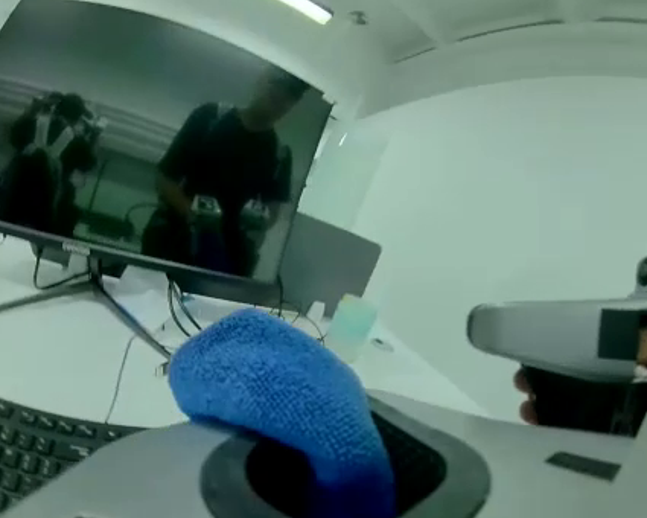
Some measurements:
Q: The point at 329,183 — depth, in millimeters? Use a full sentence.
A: The estimated depth of the point at 329,183 from the camera is 2810 mm.
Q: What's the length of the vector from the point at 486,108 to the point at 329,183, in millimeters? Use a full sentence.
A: The point at 329,183 lies at a distance from the point at 486,108 of about 1875 mm.
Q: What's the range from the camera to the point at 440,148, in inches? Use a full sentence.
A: The point at 440,148 has a depth from the camera of 62.0 in.
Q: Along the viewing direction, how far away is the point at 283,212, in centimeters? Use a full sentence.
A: Measured from the camera, the point at 283,212 is 37.6 cm away.
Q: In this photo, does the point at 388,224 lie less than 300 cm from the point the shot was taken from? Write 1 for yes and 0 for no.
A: 1
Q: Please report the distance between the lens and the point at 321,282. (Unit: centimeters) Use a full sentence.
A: The camera is separated from the point at 321,282 by 57.3 cm.
